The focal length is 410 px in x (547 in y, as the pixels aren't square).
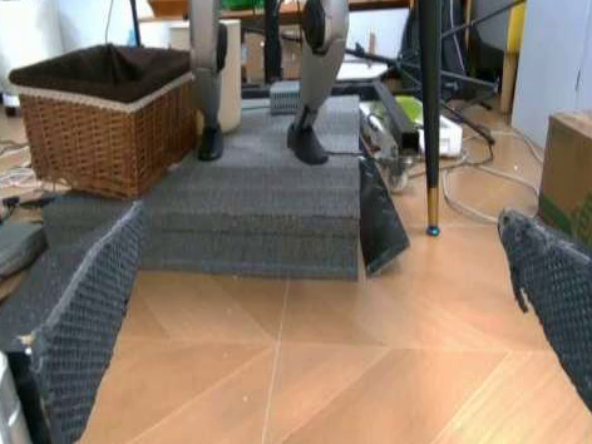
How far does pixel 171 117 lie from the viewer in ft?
3.468

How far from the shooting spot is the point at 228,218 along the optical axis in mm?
861

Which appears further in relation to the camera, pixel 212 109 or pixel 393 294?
pixel 212 109

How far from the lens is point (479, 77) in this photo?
2.049m

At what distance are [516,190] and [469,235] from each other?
0.956ft

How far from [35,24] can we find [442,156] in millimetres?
2193

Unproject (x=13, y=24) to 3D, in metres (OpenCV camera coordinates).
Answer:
(-1.534, -0.802, 2.087)

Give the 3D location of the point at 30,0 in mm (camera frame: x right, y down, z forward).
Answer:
(-1463, -914, 2124)

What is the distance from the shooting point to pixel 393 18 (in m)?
2.022

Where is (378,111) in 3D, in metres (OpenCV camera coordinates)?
(0.329, -0.334, 1.619)

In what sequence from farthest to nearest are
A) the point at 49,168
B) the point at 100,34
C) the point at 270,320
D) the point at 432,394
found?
the point at 100,34 > the point at 49,168 > the point at 270,320 > the point at 432,394

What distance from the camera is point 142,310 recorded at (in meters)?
0.805

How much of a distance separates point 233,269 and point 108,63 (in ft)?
2.250

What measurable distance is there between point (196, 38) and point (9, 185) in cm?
95.5

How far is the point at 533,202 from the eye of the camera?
109.5 cm

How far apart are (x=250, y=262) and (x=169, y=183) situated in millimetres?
296

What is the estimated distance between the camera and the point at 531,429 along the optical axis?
56.0 centimetres

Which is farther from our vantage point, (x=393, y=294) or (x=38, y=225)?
(x=38, y=225)

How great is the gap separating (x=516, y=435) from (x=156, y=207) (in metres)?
0.744

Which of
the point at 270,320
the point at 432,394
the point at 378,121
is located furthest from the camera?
the point at 378,121

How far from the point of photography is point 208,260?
0.891m

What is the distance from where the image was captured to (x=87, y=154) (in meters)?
0.923

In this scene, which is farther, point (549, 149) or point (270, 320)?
point (549, 149)
